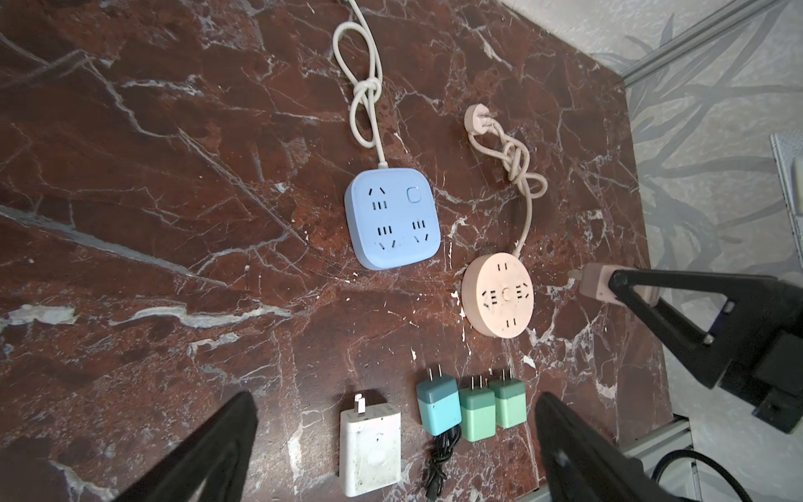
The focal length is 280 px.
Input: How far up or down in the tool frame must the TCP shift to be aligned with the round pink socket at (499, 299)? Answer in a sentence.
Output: The up/down move of the end effector in its own frame that lines it up with the round pink socket at (499, 299) is 12.2 cm down.
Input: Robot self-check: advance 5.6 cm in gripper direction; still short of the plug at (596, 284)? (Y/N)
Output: Y
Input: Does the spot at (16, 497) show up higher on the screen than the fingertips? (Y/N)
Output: N.
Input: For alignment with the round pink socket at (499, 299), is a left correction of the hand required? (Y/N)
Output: N
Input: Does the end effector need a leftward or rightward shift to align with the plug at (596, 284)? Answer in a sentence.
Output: With respect to the fingers, the plug at (596, 284) is located on the right.
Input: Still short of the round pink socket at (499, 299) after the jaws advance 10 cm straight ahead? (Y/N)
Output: Y
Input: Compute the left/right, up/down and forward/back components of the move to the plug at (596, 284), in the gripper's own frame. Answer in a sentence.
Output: In the tool frame, the offset from the fingertips to the plug at (596, 284) is 16.1 cm right, 3.7 cm down and 12.8 cm forward.
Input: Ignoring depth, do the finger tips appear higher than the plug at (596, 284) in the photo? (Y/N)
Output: N.
